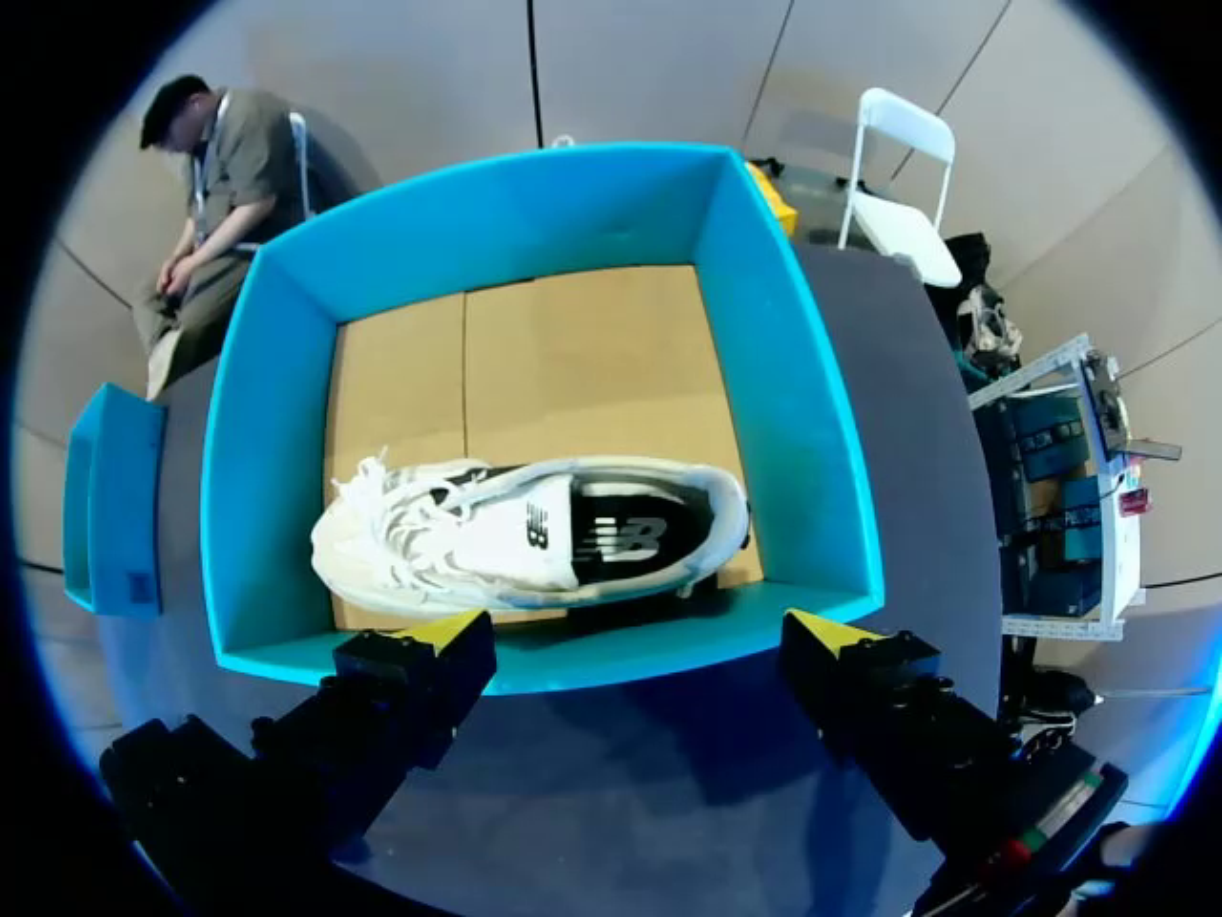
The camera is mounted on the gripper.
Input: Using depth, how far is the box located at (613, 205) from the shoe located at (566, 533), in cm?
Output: Around 24.0cm
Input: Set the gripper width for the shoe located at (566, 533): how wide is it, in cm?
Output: Around 6.8cm
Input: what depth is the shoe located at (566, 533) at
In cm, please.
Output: Around 17.6cm
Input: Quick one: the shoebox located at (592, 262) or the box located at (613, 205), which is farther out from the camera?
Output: The shoebox
